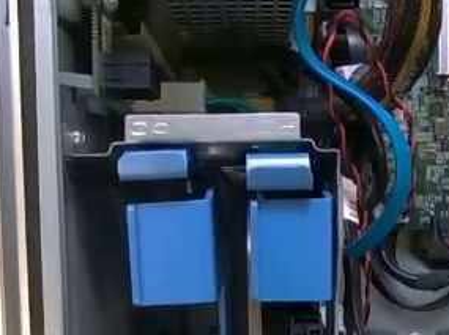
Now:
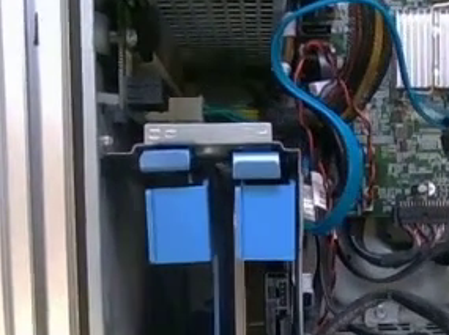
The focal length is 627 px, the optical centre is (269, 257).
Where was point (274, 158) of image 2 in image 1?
[304, 161]
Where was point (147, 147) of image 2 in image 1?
[129, 146]
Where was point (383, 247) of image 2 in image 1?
[419, 265]
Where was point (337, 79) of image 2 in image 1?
[373, 60]
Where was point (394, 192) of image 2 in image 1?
[433, 200]
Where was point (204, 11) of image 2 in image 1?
out of view
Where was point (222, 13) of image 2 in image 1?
out of view
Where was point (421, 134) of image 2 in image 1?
out of view
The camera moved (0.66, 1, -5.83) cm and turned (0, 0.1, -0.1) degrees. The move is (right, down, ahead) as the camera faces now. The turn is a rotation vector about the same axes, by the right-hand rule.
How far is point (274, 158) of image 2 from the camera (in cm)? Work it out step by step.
Same point in image 1: (304, 161)
Lens distortion: small
Without the rotation = (304, 161) rotated by (0, -0.1, 0.1) degrees = (303, 161)
Parallax in x = 303 - 274 = 29 px
Pixels from centre = 303 - 269 = 34 px
Depth = (focal length * move right - pixels from centre * move ahead) / parallax = (627 * 0.66 - 34 * (-5.83)) / 29 = (413.82 - (-198.22)) / 29 = 612.04 / 29 = 21.1 cm
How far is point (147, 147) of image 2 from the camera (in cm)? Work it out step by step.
Same point in image 1: (129, 146)
Lens distortion: small
Without the rotation = (129, 146) rotated by (0, -0.1, 0.1) degrees = (128, 146)
Parallax in x = 128 - 147 = -19 px
Pixels from centre = 128 - 269 = -141 px
Depth = (focal length * move right - pixels from centre * move ahead) / parallax = (627 * 0.66 - (-141) * (-5.83)) / (-19) = (413.82 - 822.03) / (-19) = -408.21 / (-19) = 21.5 cm
